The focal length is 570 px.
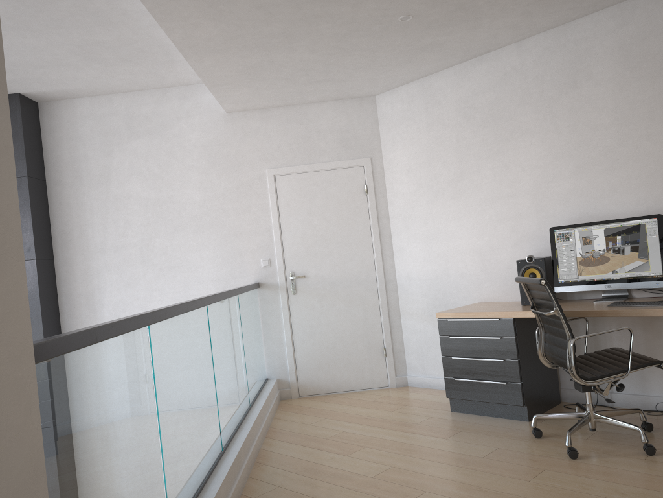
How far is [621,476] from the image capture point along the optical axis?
2.85 m

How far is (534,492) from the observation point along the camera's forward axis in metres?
2.78

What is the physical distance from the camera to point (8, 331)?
3.88 ft

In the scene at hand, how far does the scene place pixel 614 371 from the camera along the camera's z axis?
316 centimetres

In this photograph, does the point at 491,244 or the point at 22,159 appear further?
the point at 22,159

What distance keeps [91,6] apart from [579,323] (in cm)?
394

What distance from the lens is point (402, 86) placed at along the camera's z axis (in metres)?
5.11

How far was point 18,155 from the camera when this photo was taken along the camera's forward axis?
5051 millimetres

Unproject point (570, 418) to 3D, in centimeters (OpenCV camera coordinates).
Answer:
(142, 101, 343)

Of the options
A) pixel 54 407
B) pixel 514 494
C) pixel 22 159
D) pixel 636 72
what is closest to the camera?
pixel 54 407

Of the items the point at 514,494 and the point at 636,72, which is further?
the point at 636,72

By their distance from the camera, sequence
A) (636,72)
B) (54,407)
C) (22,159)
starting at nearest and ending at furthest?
(54,407)
(636,72)
(22,159)

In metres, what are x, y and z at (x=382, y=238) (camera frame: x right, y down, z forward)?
(0.47, -0.09, 5.31)

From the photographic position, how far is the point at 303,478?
10.8ft

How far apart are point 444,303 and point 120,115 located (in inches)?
135

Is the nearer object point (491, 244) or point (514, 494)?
point (514, 494)

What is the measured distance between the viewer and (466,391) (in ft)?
13.6

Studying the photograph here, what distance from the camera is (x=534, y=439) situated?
3510 mm

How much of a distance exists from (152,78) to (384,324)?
119 inches

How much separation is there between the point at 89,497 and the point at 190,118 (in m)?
4.23

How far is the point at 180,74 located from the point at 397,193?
2195 mm

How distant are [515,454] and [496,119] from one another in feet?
8.19

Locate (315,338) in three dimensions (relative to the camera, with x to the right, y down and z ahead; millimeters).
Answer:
(-146, 828, 5301)
